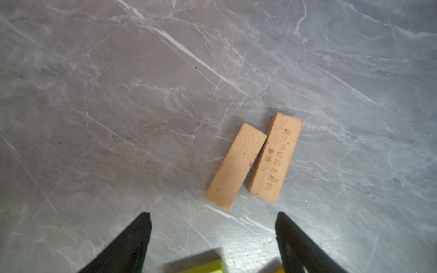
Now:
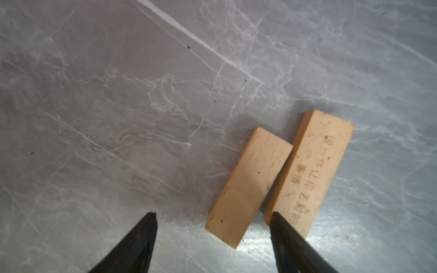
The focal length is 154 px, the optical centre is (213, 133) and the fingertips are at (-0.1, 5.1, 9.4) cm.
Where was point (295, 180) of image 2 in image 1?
[267, 159]
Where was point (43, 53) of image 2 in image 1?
[80, 64]
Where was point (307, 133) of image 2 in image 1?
[273, 127]
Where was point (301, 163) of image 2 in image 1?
[270, 147]
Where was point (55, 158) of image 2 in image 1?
[80, 147]
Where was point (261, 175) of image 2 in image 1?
[246, 156]
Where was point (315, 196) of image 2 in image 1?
[281, 170]
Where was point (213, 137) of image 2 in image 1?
[211, 131]
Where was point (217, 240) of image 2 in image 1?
[212, 210]
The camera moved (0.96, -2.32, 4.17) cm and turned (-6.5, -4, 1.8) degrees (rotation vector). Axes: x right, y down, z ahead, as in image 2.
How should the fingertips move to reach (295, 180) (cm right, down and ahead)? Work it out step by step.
In image 1: (267, 159)
Lens distortion: small
With the camera's turn undone = (267, 159) rotated by (6.5, 4, -1.8) degrees = (279, 140)
Parallax in y = 140 - 180 = -40 px
Pixels from centre = 140 - 133 = 7 px
Depth = (focal length · move down - pixels from centre · move ahead) / parallax = (154 · (-2.32) - 7 · 4.17) / (-40) = (-357.28 - 29.19) / (-40) = -386.47 / (-40) = 9.7 cm
Right of the camera ≈ 5.2 cm
Down from the camera ≈ 2.8 cm
Offset = (right, down, depth) - fingertips = (5.2, 2.8, 9.7) - (-0.1, 5.1, 9.4) = (5.3, -2.3, 0.3) cm
Would closing now pinch that exact spot? no
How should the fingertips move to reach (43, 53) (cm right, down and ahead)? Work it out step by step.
In image 1: (80, 64)
Lens distortion: small
With the camera's turn undone = (80, 64) rotated by (6.5, 4, -1.8) degrees = (89, 51)
Parallax in x = 89 - 43 = 46 px
Pixels from centre = 89 - 213 = -124 px
Depth = (focal length · move right - pixels from centre · move ahead) / parallax = (154 · 0.96 - (-124) · 4.17) / 46 = (147.84 - (-517.08)) / 46 = 664.92 / 46 = 14.5 cm
Right of the camera ≈ -16.1 cm
Down from the camera ≈ -7.1 cm
Offset = (right, down, depth) - fingertips = (-16.1, -7.1, 14.5) - (-0.1, 5.1, 9.4) = (-16.0, -12.2, 5.1) cm
Would closing now pinch that exact spot? no
